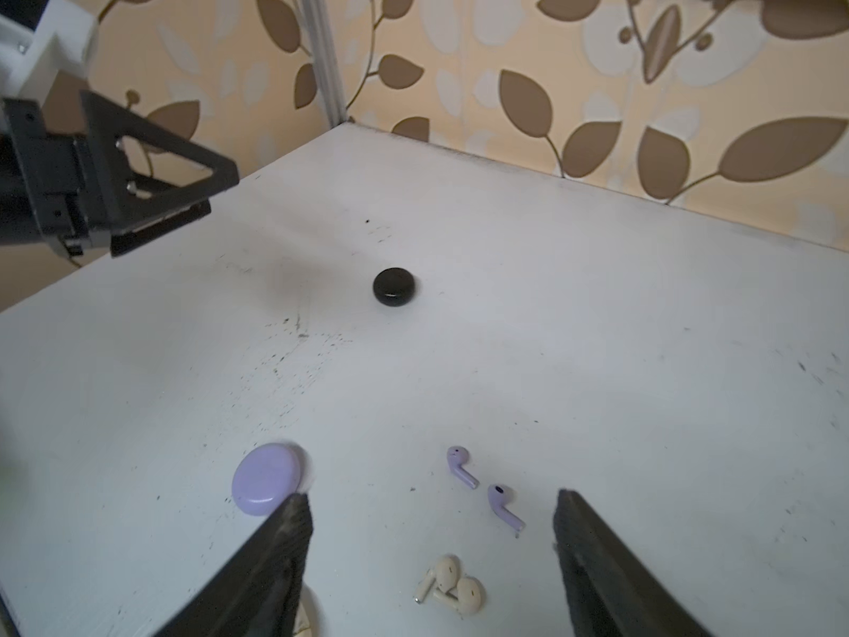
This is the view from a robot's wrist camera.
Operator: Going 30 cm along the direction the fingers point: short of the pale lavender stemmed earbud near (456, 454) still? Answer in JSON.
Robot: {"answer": false}
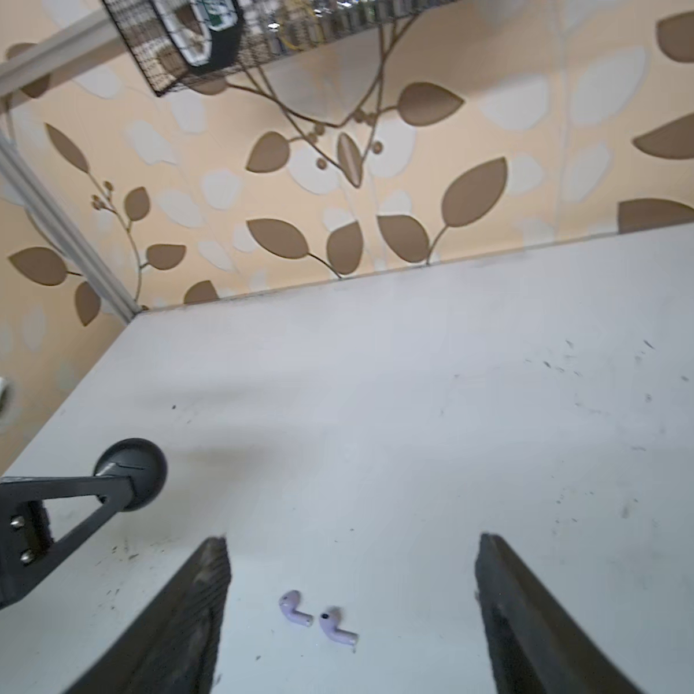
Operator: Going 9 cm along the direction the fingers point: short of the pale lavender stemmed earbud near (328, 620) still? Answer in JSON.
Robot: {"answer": true}
